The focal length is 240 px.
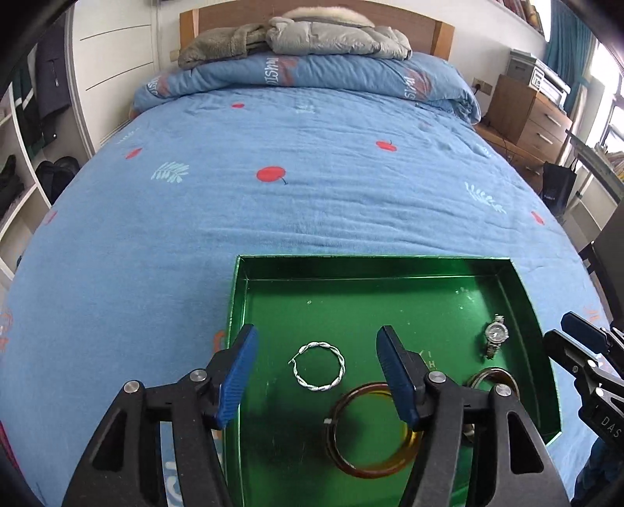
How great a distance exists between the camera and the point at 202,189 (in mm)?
297

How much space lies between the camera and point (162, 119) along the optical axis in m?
0.522

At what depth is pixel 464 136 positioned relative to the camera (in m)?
0.610

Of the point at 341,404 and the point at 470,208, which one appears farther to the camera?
the point at 470,208

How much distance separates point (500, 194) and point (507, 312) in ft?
1.042

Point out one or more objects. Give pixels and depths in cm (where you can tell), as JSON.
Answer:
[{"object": "twisted silver bracelet", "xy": [319, 371]}, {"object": "shiny green tray", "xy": [374, 269], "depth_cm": 21.4}, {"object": "amber bangle", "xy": [371, 429]}, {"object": "silver watch", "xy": [495, 335], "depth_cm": 17.8}]

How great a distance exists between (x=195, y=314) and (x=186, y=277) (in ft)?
0.142

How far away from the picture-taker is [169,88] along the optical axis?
631 mm

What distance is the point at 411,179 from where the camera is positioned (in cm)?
35.3

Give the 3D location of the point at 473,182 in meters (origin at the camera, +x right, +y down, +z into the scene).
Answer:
(0.316, -0.168, 0.392)

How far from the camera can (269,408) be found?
0.150 meters

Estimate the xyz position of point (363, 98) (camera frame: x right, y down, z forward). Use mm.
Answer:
(157, -569, 667)

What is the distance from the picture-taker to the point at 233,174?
0.322 m

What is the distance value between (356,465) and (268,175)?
34.7 centimetres

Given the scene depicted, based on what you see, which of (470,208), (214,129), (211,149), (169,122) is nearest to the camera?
(470,208)

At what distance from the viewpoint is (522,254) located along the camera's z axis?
0.281 m

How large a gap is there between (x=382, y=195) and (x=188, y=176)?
0.293m

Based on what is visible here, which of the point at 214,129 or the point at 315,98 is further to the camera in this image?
the point at 315,98
